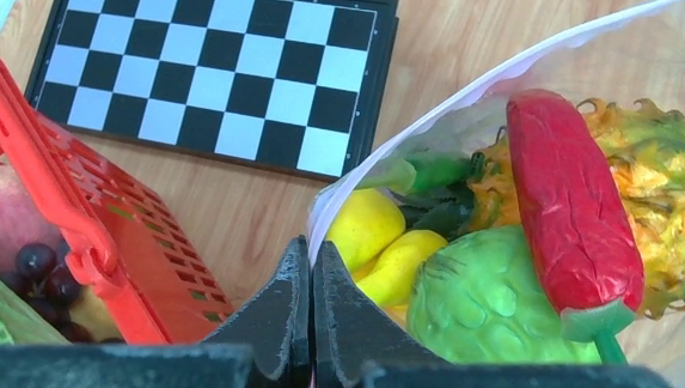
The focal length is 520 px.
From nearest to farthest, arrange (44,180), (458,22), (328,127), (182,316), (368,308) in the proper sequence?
(368,308)
(44,180)
(182,316)
(328,127)
(458,22)

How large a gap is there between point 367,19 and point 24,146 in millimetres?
291

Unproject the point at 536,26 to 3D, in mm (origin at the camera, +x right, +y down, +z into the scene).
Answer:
(166, -143, 448)

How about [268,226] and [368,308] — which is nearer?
[368,308]

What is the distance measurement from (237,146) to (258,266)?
104mm

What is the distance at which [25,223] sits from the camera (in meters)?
0.286

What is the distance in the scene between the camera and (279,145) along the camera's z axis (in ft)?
1.372

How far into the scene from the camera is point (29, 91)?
0.453 metres

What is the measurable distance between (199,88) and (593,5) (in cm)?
34.3

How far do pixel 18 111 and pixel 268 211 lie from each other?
0.790ft

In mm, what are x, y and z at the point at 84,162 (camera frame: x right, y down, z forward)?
(-160, -20, 311)

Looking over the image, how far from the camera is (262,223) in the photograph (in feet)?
1.470

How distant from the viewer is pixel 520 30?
44.9 centimetres

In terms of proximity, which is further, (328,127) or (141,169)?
(141,169)

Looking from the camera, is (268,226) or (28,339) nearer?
(28,339)

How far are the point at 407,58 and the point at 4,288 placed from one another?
13.74 inches

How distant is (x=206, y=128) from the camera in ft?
1.402

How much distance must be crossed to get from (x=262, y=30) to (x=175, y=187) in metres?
0.160

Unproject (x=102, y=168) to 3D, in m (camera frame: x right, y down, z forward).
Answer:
(-0.161, -0.017, 0.338)

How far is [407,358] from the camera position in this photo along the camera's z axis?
74 millimetres

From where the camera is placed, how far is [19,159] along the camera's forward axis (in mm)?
215

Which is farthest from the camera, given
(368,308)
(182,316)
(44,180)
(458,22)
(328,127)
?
(458,22)

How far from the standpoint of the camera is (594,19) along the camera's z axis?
0.450 m
